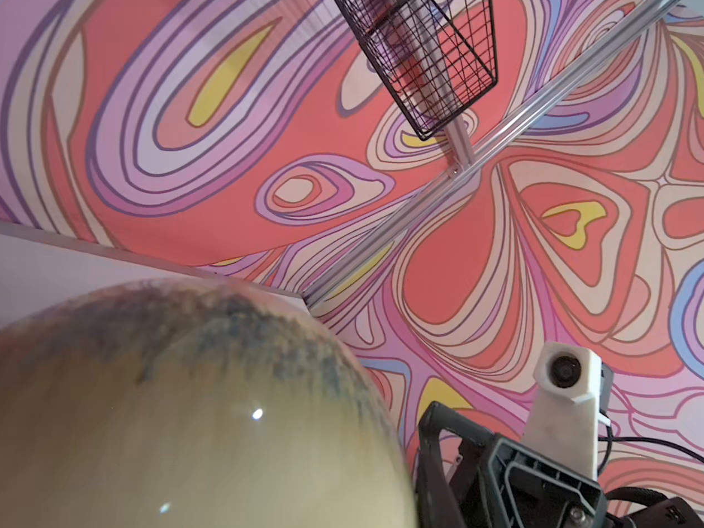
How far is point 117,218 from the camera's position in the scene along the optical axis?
1.638 ft

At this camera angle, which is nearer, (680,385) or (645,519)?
(645,519)

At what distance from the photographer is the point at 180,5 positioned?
0.37 meters

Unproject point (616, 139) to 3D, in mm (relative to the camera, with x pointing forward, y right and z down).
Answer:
(652, 500, -220)

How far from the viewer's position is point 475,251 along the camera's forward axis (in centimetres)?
73.8

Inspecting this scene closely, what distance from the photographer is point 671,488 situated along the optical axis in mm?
521

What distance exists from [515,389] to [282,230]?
0.50m

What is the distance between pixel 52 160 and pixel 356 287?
55.7 centimetres

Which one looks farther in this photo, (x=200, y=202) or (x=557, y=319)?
(x=557, y=319)

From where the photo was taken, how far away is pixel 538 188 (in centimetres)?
70.2

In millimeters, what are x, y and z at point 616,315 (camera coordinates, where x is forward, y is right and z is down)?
(596, 458, 83)

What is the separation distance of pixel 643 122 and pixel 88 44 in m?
0.82

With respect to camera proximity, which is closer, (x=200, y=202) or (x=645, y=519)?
(x=645, y=519)

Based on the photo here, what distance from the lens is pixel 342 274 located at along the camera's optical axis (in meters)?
0.86

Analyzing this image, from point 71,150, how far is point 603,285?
2.510 feet

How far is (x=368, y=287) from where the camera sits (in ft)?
2.75

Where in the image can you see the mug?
(117, 458)

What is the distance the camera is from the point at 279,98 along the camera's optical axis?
0.48 metres
